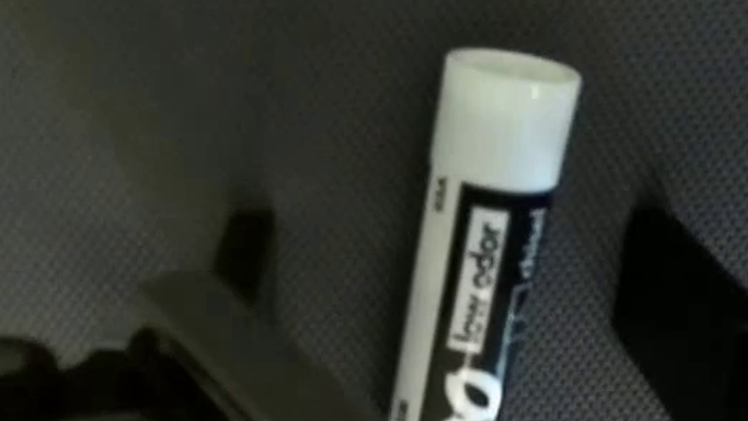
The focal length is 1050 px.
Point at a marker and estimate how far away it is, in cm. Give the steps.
Position in the image: (480, 279)
Edges: (415, 259), (531, 285)
Apparent size = sqrt((531 - 415)^2 + (285 - 259)^2) = 119 px
True size ≈ 1.7 cm
Depth = focal length * true size / apparent size = 1050 * 1.7 / 119 = 15.0 cm
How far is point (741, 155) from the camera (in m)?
0.165
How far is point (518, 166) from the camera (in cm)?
14.3
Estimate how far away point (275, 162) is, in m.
0.161
